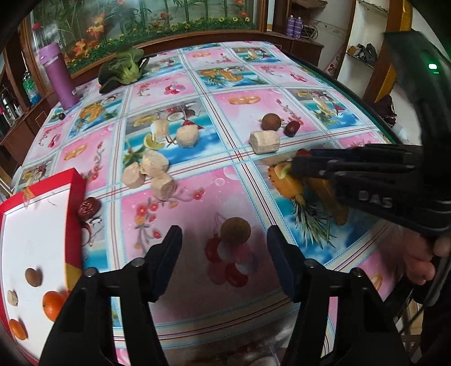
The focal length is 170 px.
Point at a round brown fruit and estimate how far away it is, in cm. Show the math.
Position in the image: (235, 230)
Edges: (222, 224), (248, 238)
Apparent size = √((248 - 222)² + (238 - 224)²) = 30 px
Actual size ≈ 2.2 cm
Distance from the camera = focal length · actual size / apparent size = 170 · 2.2 / 30 = 12.5 cm
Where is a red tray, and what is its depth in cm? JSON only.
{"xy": [76, 197], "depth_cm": 13.7}
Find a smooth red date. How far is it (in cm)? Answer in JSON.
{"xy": [292, 128], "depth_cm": 19.7}
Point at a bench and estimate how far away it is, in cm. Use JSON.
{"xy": [310, 84], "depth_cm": 31.1}
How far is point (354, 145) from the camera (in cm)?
20.4
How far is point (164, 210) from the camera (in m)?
0.151
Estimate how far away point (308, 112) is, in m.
0.241
